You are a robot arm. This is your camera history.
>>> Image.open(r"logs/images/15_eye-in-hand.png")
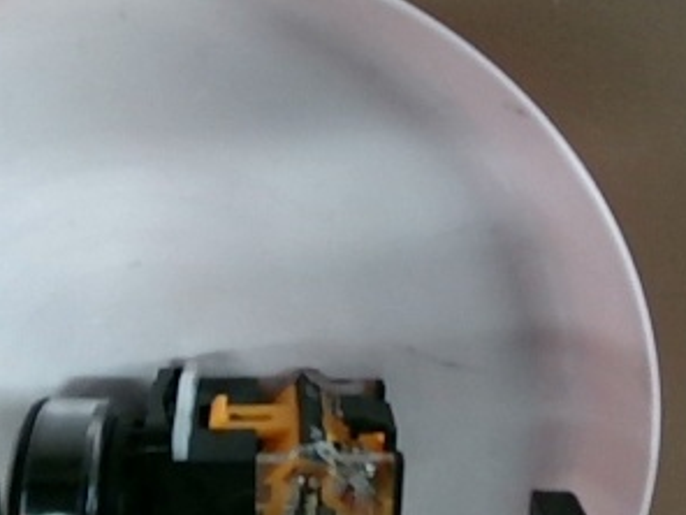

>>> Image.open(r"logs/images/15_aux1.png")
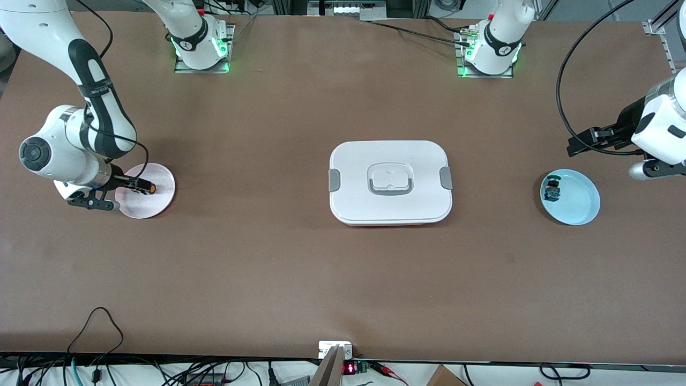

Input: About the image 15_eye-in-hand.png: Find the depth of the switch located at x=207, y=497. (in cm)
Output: 15.2
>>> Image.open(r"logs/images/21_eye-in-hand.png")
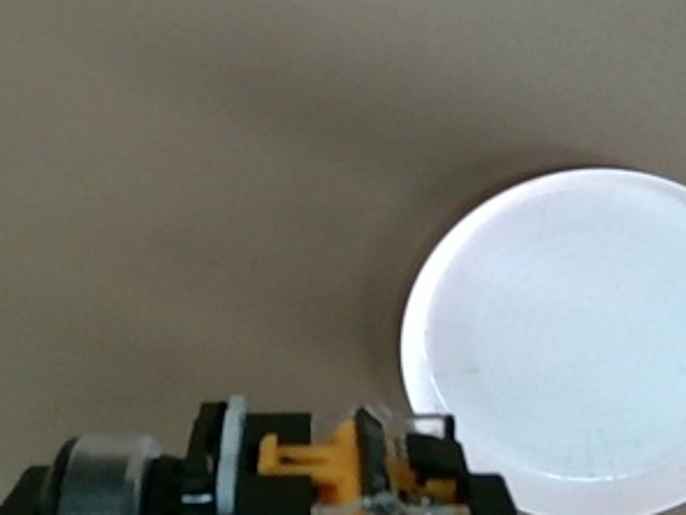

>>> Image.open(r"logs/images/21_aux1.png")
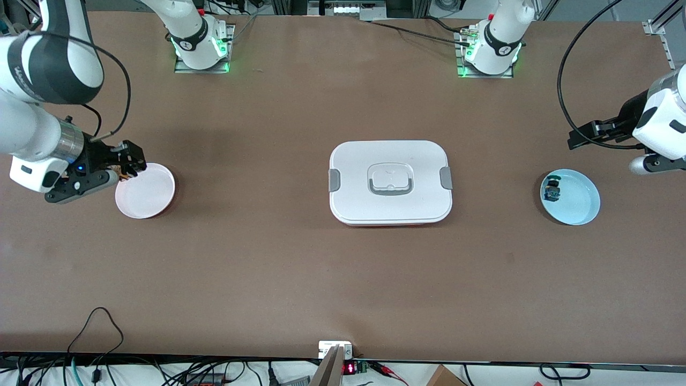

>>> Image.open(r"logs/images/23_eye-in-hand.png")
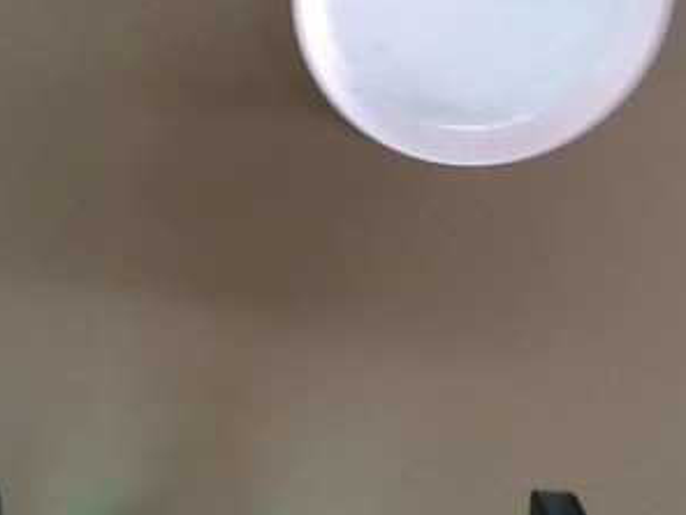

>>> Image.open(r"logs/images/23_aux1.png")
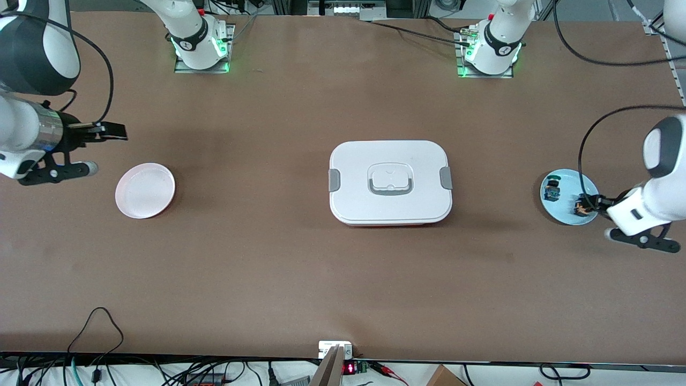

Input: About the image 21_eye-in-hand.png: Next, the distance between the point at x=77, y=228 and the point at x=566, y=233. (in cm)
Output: 25.0
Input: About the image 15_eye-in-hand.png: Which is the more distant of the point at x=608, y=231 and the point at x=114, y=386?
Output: point at x=114, y=386
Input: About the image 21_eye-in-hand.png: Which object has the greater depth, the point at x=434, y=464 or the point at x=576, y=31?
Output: point at x=576, y=31
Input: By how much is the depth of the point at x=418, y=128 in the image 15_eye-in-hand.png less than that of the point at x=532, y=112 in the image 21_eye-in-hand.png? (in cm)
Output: 27.0
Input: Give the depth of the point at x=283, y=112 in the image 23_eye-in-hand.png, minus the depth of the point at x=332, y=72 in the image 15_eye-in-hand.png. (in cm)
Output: 33.2
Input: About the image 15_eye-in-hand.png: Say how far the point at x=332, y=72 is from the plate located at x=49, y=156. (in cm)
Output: 5.3
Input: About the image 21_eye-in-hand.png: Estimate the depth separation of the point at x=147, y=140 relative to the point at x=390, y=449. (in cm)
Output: 30.7
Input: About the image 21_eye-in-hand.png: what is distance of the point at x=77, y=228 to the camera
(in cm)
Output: 46.9
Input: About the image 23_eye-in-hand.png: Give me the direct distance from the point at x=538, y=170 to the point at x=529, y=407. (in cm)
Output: 17.4
